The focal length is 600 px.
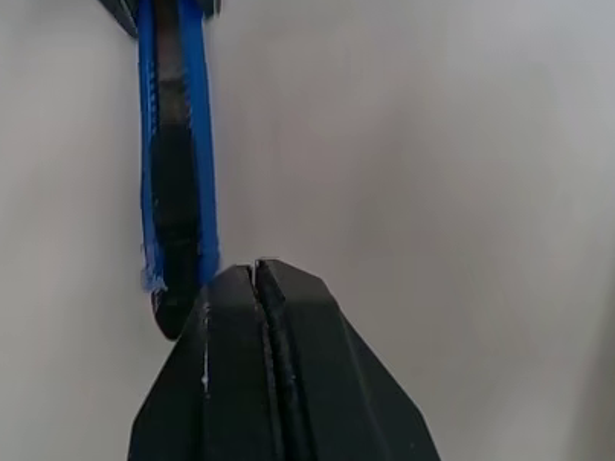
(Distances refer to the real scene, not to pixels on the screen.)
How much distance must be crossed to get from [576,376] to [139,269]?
0.291ft

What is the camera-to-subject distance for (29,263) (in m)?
0.122

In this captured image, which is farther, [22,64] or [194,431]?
[22,64]

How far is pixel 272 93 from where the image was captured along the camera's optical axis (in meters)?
0.137

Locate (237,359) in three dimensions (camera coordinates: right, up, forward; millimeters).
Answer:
(-8, -15, 69)

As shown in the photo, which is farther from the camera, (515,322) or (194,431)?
(515,322)

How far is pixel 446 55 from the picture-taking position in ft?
0.479

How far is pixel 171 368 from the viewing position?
7.0 centimetres

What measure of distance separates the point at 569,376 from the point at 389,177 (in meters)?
0.053

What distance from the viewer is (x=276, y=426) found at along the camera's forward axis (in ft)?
0.204

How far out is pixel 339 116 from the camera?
0.449ft

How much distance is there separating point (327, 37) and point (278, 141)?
2.9 centimetres

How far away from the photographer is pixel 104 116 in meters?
0.132

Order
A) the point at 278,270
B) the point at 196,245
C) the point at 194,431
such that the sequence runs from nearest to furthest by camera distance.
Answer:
the point at 194,431 < the point at 278,270 < the point at 196,245

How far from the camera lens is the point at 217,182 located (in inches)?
5.05

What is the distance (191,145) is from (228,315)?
5.7cm

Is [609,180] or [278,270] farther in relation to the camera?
[609,180]

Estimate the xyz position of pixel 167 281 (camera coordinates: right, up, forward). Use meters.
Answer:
(-0.026, -0.010, 0.112)

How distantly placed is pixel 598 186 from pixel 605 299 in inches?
1.01

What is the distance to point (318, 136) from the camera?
0.135 metres

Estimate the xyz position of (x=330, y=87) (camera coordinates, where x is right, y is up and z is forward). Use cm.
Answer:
(0.5, 3.2, 13.9)

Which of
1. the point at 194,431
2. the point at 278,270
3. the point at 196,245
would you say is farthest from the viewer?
the point at 196,245

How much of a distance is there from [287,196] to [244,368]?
0.215 ft
